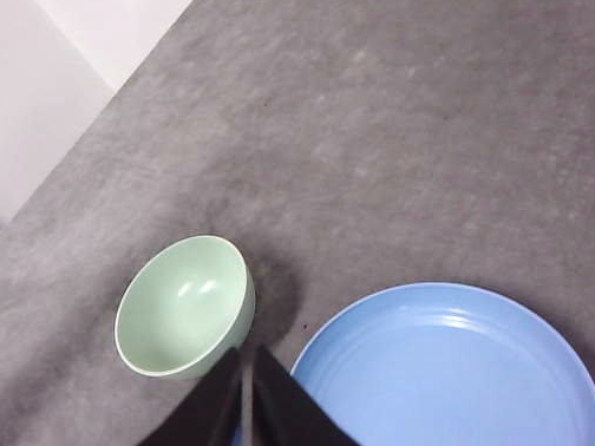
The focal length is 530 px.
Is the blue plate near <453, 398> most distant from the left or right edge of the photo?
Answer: left
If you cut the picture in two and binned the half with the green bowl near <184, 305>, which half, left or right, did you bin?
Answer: left
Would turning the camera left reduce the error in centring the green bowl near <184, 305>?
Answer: yes
